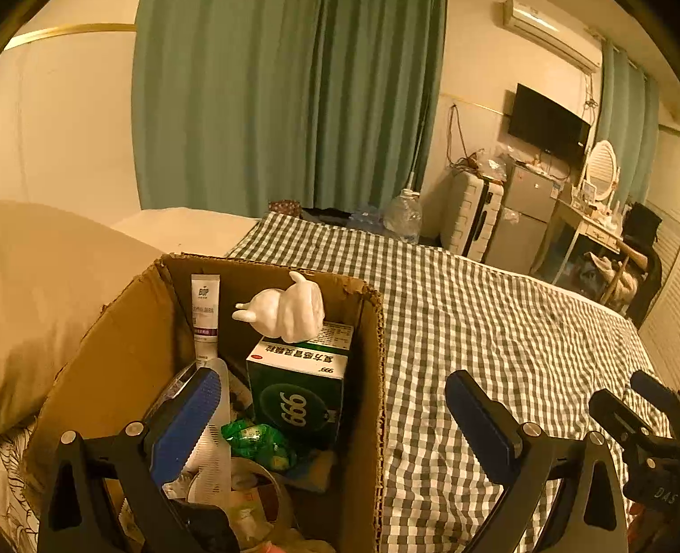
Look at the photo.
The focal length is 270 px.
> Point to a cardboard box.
[365, 344]
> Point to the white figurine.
[285, 315]
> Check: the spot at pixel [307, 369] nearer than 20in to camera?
Yes
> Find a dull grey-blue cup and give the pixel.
Dull grey-blue cup not found
